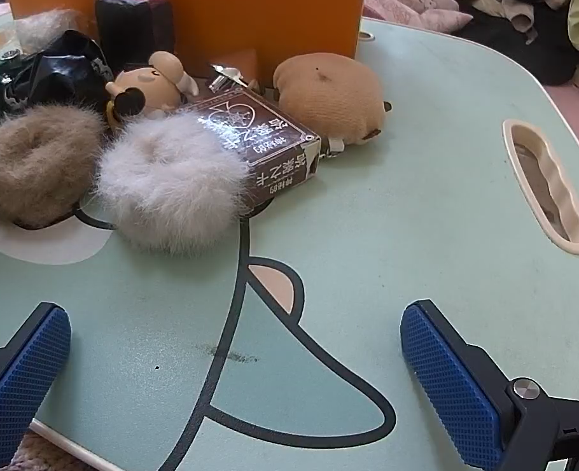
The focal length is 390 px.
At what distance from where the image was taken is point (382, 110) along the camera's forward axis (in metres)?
0.17

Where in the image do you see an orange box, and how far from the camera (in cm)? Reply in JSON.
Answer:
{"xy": [223, 7], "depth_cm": 17.6}

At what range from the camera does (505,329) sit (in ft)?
0.40

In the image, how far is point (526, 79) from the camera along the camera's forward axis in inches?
10.49

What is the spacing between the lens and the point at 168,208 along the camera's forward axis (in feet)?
0.37

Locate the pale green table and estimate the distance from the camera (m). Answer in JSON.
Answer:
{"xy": [394, 205], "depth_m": 0.157}

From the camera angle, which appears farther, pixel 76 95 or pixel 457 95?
pixel 457 95

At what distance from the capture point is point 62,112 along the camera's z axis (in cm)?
13.2

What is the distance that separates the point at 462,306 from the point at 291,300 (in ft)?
0.20

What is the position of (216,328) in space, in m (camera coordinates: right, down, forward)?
(-0.021, 0.028, 0.115)

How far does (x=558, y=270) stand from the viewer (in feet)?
0.46

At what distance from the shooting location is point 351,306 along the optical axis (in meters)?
0.12

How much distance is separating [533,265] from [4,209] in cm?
21.4

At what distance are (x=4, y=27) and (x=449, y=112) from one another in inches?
16.43

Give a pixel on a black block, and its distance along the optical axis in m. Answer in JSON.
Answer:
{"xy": [135, 20], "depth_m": 0.152}

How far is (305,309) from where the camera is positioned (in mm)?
122

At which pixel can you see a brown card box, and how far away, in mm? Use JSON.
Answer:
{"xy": [266, 140], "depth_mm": 142}

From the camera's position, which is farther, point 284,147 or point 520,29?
point 520,29

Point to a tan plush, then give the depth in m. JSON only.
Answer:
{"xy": [327, 98], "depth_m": 0.157}

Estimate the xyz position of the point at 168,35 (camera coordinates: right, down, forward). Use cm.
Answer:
(-5.7, -9.7, 16.7)

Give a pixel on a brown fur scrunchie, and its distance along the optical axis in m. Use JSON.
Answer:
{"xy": [38, 160], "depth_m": 0.119}

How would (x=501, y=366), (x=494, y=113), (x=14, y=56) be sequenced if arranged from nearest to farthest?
(x=501, y=366)
(x=14, y=56)
(x=494, y=113)

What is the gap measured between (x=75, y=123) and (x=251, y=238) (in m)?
0.08
